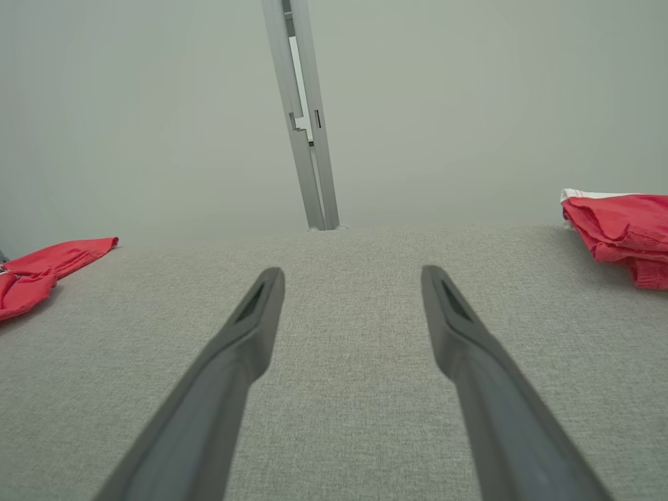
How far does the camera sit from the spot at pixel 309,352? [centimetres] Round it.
28 cm.
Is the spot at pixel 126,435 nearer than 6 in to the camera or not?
Nope.
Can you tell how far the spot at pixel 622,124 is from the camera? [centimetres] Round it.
63 cm.
